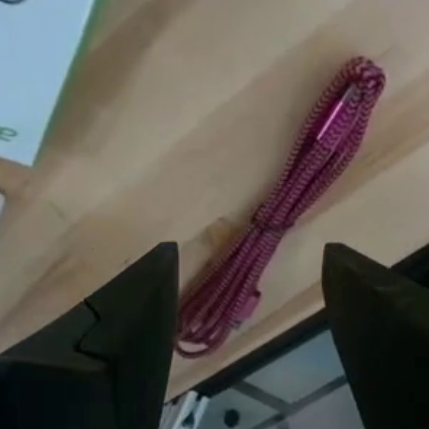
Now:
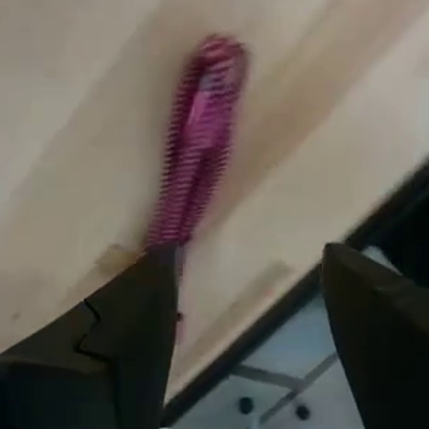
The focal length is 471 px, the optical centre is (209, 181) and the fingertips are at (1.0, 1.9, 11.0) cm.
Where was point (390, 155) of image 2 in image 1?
out of view
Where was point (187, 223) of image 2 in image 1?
[296, 210]
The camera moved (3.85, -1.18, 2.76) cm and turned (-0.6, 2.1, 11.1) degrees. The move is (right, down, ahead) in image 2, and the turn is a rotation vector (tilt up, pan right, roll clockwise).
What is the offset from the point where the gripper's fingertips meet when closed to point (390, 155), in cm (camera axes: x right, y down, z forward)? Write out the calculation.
In image 1: out of view, so can't triangulate
Depth by eye ~ 20.9 cm
Right of the camera = (x - centre x) * depth / focal length = (390 - 209) * 20.9 / 471 = 8.0 cm
Down from the camera = (y - centre y) * depth / focal length = (155 - 181) * 20.9 / 471 = -1.2 cm
Offset = (right, down, depth) - fingertips = (8.0, -1.2, 20.9) - (1.0, 1.9, 11.0) = (7.0, -3.1, 9.9) cm
Would closing now pinch that exact spot? no
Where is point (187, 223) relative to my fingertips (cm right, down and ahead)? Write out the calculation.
In image 1: (296, 210)
Lens distortion: small
With the camera's turn undone = (296, 210) rotated by (0.6, -2.1, -11.1) degrees = (282, 189)
Shift in x = 282 - 187 = 95 px
Pixels from centre = 282 - 209 = 73 px
Depth = (focal length * move right - pixels from centre * move ahead) / shift = (471 * 3.85 - 73 * 2.76) / 95 = (1813.35 - 201.48) / 95 = 1611.87 / 95 = 17.0 cm
Right of the camera = (x - centre x) * depth / focal length = (187 - 209) * 17.0 / 471 = -0.8 cm
Down from the camera = (y - centre y) * depth / focal length = (223 - 181) * 17.0 / 471 = 1.5 cm
Offset = (right, down, depth) - fingertips = (-0.8, 1.5, 17.0) - (1.0, 1.9, 11.0) = (-1.8, -0.4, 6.0) cm
Would closing now pinch that exact spot? no
